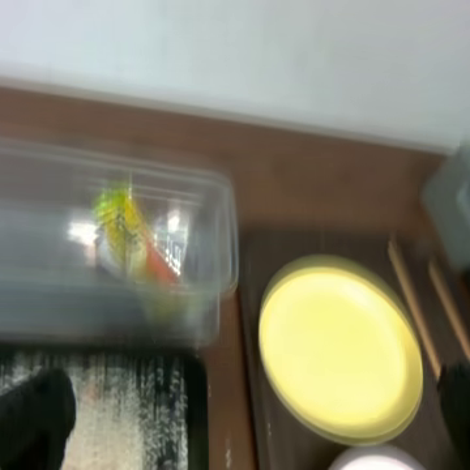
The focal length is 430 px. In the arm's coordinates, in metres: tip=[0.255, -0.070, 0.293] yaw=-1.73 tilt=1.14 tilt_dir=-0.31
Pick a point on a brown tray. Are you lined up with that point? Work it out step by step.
Brown tray: at (293, 449)
Where the gripper would land if it went straight down: below the picture
Error right in the picture ≈ 0.138 m
Error up in the picture ≈ 0.049 m
Picture right, in the arm's axes = (cos(yaw), sin(yaw)) = (cos(-1.73), sin(-1.73)) = (-0.159, -0.987)
Picture up, in the arm's axes = (-sin(yaw), cos(yaw)) = (0.987, -0.159)
Move = error right · picture right + error up · picture up = 0.138 · (-0.159, -0.987) + 0.049 · (0.987, -0.159) = (0.026, -0.144) m
Goal = tip + move = (0.255, -0.070) + (0.026, -0.144) = (0.281, -0.214) m
Distance to move = √(0.026² + (-0.144)²) = 0.146 m
Lined up (within 0.02 m)? 0.146 ≥ 0.02, so no
